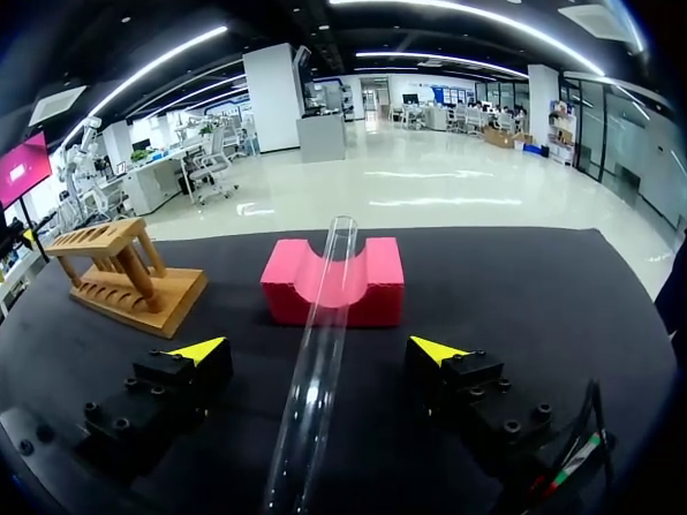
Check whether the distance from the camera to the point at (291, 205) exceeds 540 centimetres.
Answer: Nope
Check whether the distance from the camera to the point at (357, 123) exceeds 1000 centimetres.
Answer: Nope
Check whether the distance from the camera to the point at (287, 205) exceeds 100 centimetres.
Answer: Yep
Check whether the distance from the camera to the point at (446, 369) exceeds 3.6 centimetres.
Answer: Yep
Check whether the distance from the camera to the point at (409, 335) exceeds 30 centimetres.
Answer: Nope
